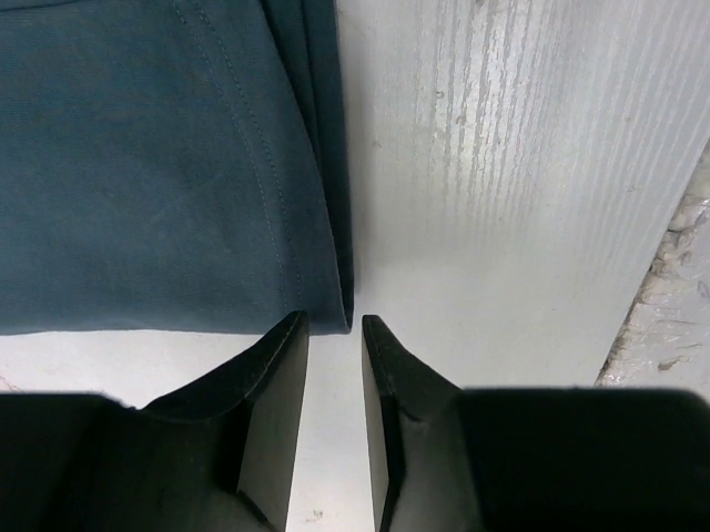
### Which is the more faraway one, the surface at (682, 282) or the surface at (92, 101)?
The surface at (682, 282).

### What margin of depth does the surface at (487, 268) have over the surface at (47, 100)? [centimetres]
Approx. 3.7cm.

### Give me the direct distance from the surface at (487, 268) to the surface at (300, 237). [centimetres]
Approx. 7.3cm.

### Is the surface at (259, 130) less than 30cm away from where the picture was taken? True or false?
True.

